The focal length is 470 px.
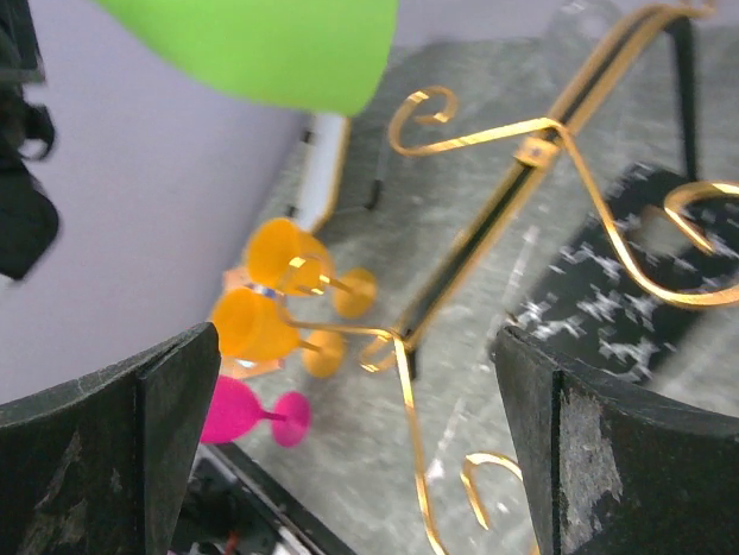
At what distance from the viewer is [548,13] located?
598 millimetres

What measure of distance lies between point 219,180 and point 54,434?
0.813 meters

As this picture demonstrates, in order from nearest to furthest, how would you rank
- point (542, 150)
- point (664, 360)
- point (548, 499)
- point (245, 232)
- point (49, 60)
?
point (548, 499) < point (542, 150) < point (664, 360) < point (49, 60) < point (245, 232)

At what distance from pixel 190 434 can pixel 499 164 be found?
0.559 metres

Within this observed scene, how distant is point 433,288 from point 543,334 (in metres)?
0.261

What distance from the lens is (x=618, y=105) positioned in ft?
1.764

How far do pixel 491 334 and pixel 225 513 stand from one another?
0.432 meters

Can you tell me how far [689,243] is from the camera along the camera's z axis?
0.432 meters

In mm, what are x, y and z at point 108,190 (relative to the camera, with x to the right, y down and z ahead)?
(-393, -131, 703)

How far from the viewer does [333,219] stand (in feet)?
2.441

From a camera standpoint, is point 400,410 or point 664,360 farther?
point 400,410

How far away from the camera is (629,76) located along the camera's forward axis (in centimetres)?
54.3

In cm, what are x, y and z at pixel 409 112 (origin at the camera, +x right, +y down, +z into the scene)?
(6.2, -25.9, 73.0)

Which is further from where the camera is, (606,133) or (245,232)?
(245,232)

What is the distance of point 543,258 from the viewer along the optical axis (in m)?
0.527

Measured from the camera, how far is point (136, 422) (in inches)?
3.69

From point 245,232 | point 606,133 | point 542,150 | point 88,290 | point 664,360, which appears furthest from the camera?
point 245,232

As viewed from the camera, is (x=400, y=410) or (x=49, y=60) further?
(x=49, y=60)

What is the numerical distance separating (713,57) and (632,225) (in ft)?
0.707

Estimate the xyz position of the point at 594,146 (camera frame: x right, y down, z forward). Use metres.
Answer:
(0.263, -0.152, 0.538)

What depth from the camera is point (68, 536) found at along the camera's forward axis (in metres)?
0.075

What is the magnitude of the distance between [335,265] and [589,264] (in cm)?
36.0

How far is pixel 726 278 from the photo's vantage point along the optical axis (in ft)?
1.333
